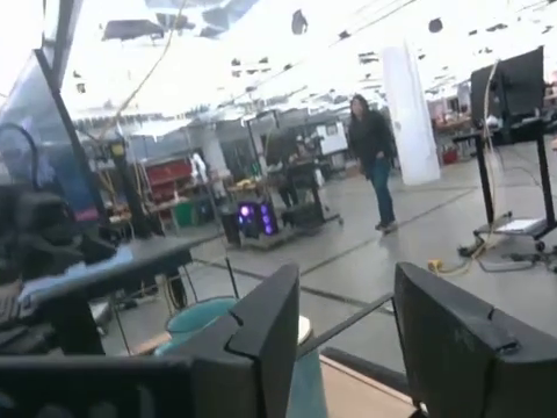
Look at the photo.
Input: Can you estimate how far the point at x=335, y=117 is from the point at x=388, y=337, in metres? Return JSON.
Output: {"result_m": 4.10}
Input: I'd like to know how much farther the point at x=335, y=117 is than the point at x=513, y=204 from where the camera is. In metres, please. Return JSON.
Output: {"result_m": 2.01}
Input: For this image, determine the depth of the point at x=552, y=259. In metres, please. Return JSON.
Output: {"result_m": 2.54}
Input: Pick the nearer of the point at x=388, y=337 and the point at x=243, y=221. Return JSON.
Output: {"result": "point at x=388, y=337"}
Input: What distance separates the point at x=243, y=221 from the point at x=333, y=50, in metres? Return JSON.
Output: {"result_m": 2.81}
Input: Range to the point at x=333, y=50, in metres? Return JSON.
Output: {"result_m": 5.43}
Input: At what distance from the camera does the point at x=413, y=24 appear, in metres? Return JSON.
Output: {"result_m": 5.25}
